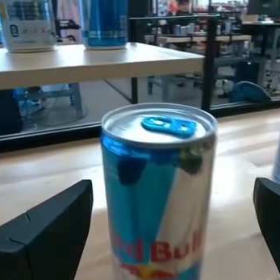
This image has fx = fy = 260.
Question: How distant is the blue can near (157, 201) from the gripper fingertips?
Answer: About 0.3 in

